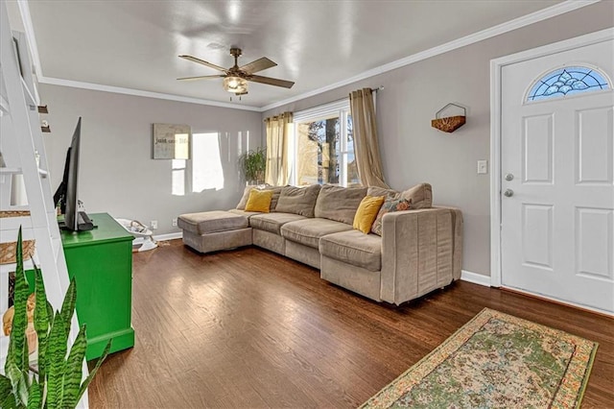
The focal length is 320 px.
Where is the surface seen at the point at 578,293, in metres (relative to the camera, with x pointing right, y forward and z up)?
(2.18, 2.59, -0.71)

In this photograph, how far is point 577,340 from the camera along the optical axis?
207 cm

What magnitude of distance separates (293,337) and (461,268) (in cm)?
202

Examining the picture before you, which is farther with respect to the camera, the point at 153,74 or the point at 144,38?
the point at 153,74

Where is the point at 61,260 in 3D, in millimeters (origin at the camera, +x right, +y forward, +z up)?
(-1129, 1489, -258)

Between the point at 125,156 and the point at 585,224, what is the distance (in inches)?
219

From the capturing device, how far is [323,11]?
2.59 m

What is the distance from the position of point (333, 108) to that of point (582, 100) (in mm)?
2903

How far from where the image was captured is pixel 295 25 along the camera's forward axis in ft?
9.30

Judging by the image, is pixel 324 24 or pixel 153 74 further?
pixel 153 74

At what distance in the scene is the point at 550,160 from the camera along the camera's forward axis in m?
2.70

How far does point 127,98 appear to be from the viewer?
4883 millimetres

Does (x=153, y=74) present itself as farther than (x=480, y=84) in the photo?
Yes

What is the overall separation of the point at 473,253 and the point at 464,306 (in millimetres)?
769

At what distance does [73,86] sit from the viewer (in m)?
4.45

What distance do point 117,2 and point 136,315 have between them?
239cm

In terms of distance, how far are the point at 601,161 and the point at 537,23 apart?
1.25 metres

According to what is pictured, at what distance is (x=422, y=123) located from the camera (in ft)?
11.7

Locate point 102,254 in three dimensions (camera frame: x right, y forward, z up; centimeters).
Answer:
(-122, 193, -30)

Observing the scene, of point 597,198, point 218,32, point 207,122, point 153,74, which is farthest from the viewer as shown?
point 207,122

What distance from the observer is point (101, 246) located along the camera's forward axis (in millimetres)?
1925

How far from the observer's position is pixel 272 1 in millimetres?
2447

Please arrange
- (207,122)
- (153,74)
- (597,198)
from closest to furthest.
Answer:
(597,198), (153,74), (207,122)
